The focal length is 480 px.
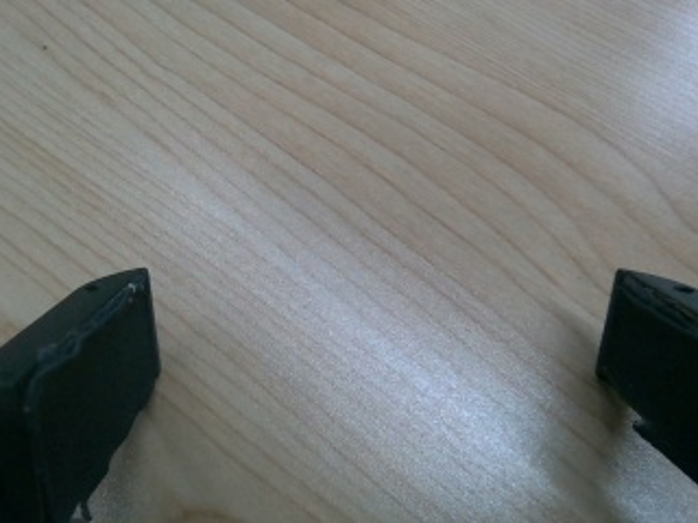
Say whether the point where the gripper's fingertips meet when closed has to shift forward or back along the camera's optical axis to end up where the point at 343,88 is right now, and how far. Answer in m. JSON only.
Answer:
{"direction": "forward", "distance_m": 0.022}

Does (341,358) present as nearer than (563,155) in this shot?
Yes

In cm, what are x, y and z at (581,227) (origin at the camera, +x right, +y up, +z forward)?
(5.6, 0.8, 11.5)

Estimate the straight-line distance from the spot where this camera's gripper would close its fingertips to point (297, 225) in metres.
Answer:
0.023

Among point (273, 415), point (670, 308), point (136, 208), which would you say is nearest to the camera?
point (670, 308)

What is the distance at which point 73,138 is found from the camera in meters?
0.125

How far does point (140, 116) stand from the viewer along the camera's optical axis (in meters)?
0.129

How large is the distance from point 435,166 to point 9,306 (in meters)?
0.105

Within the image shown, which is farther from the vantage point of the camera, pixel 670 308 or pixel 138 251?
pixel 138 251

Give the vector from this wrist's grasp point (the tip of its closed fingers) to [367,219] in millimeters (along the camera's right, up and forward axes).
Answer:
(-1, 17, 2)

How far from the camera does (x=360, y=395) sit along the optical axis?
96 mm

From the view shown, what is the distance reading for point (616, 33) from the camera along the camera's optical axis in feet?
0.483

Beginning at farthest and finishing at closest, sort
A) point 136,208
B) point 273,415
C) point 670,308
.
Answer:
point 136,208 > point 273,415 > point 670,308

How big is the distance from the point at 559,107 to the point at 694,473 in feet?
0.320

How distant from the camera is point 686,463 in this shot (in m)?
0.070

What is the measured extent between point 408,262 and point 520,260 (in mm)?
26

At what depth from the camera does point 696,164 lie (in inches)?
4.90

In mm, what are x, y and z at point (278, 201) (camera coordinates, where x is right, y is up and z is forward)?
(-18, 15, 117)

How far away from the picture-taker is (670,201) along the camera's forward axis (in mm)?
119

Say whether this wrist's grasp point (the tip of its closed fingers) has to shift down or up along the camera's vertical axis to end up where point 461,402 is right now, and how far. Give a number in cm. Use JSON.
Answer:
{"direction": "down", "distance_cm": 2.2}

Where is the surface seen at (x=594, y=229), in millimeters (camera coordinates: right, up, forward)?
(59, 8, 115)

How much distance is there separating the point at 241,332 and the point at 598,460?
2.96 inches

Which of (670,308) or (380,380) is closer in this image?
(670,308)

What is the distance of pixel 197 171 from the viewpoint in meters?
0.121

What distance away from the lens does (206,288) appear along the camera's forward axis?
0.106 metres

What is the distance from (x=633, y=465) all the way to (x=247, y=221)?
95mm
